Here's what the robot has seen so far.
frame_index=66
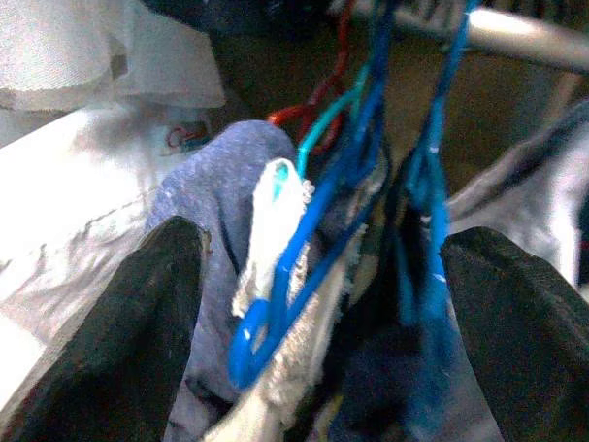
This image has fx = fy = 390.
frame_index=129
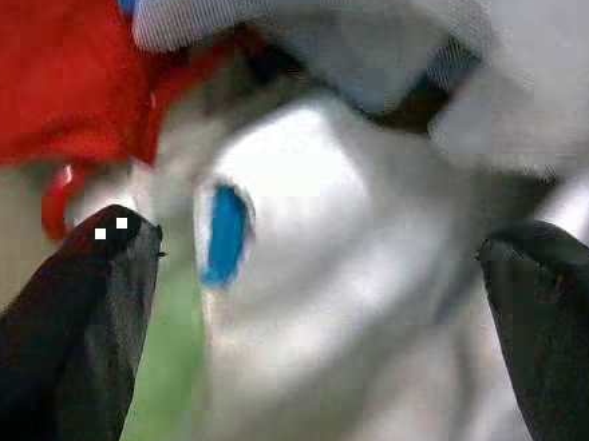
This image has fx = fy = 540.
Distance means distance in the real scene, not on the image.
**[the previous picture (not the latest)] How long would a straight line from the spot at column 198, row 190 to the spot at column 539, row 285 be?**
5.2in

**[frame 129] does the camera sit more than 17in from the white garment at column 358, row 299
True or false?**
False

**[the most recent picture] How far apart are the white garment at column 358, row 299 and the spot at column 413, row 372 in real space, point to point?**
2.4in

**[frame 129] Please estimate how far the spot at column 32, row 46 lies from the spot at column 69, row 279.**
3.2in

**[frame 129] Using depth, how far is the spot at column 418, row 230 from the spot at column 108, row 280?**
5.2in

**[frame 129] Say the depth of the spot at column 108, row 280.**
2.9in

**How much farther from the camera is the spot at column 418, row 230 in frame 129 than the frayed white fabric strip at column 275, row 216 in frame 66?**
1.0in

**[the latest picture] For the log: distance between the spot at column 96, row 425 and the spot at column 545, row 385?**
2.5in

